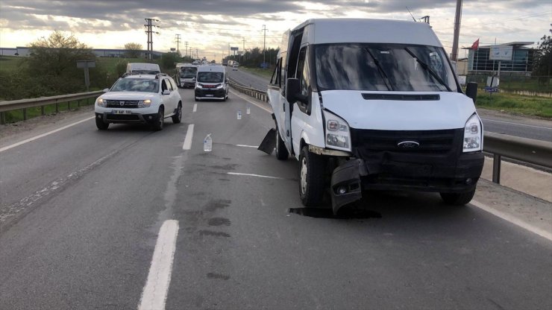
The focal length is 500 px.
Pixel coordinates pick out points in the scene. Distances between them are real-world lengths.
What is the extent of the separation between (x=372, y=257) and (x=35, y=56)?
3848 centimetres

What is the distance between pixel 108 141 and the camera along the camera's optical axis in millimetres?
12336

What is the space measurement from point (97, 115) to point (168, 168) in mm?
6501

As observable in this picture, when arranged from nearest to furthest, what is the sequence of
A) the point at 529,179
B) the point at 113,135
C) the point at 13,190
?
the point at 13,190 < the point at 529,179 < the point at 113,135

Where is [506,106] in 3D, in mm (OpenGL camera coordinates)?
(15066, 3188, -32375)

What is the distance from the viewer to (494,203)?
6754mm

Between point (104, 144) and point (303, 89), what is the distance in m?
6.74

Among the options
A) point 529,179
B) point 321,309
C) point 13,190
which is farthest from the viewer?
point 529,179

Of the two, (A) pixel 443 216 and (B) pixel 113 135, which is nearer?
(A) pixel 443 216

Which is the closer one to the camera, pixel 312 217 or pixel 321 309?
pixel 321 309

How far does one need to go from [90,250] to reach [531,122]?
21.9 metres

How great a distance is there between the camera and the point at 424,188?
18.3 ft

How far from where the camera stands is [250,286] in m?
3.97

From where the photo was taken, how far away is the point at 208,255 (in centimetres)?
464

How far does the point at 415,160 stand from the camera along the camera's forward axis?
545cm

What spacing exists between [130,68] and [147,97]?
95.9 feet

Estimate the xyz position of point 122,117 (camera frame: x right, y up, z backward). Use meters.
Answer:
(-4.34, 1.07, -14.05)

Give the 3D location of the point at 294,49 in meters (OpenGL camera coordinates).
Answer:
(0.32, 1.82, -8.57)

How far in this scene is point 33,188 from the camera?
7219 millimetres

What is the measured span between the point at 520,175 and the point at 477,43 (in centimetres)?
4124

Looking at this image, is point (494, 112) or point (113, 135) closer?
point (113, 135)

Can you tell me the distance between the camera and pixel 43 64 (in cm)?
3712

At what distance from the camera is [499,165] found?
8.21 m
